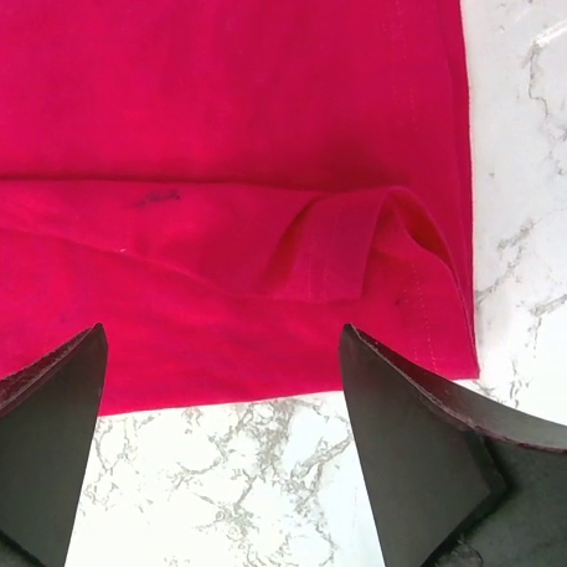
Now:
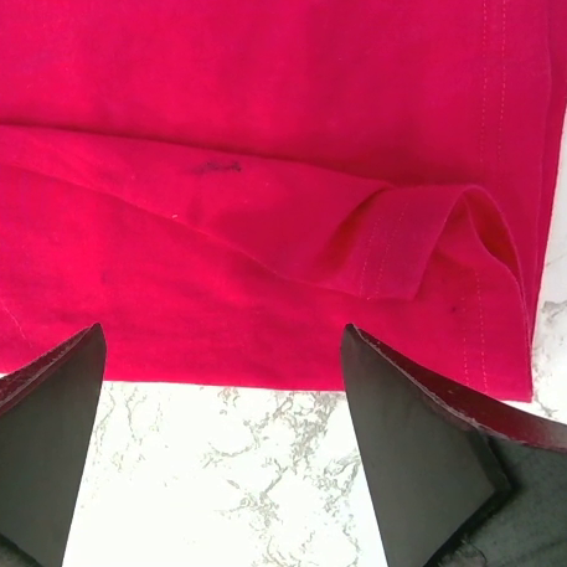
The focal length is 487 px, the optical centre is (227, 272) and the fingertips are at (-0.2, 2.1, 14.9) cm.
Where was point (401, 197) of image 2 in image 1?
[333, 205]
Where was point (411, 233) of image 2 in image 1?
[347, 237]
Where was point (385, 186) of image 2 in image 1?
[317, 196]
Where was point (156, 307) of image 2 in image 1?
[118, 339]
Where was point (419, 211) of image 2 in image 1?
[351, 216]
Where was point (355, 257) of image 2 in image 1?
[300, 265]
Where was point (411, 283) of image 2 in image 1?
[355, 283]
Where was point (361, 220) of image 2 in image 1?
[300, 230]
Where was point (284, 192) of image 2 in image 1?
[225, 214]
